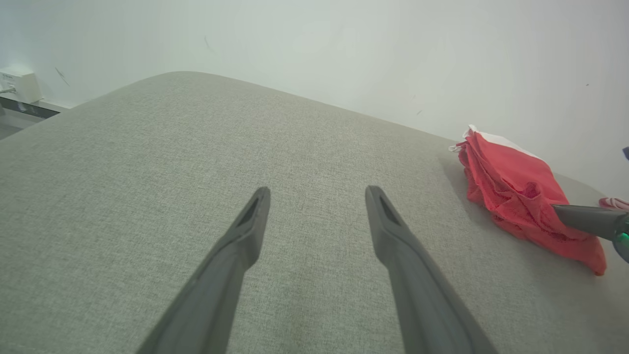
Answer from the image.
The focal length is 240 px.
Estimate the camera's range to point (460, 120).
Approximately 66.5 cm.
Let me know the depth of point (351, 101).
Point (351, 101) sits about 66.0 cm away.
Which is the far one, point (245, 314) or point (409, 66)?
It would be point (409, 66).
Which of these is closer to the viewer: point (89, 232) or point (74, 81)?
Point (89, 232), it seems.
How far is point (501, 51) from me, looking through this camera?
Approximately 56.0 cm.
